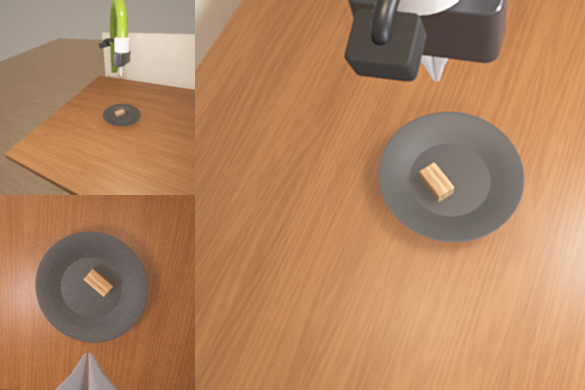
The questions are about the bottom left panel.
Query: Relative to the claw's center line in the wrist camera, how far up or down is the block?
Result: up: 9 millimeters
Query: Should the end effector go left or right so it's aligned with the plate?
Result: left
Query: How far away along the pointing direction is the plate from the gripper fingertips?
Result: roughly 210 millimeters
